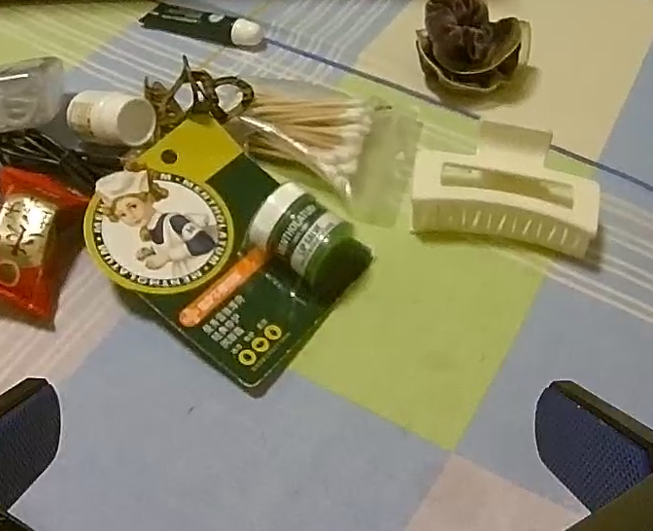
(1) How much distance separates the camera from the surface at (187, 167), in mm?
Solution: 306
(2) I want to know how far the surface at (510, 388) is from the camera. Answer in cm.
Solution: 29
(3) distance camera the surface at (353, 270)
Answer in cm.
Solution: 31
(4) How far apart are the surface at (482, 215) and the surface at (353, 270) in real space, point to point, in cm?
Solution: 7
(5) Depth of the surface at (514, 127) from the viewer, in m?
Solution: 0.35
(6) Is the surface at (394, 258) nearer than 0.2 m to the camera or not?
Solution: No
